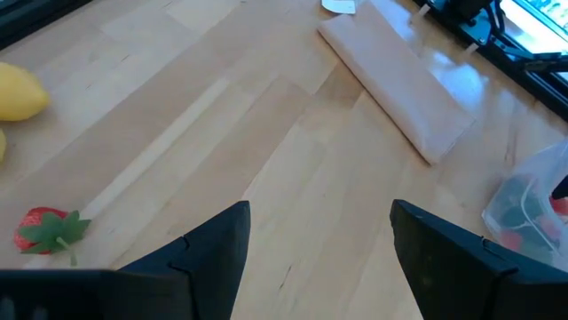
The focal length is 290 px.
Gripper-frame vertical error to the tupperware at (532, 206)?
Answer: down: 89 millimeters
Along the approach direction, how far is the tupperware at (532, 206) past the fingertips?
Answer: 169 millimeters
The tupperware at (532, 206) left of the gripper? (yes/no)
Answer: no
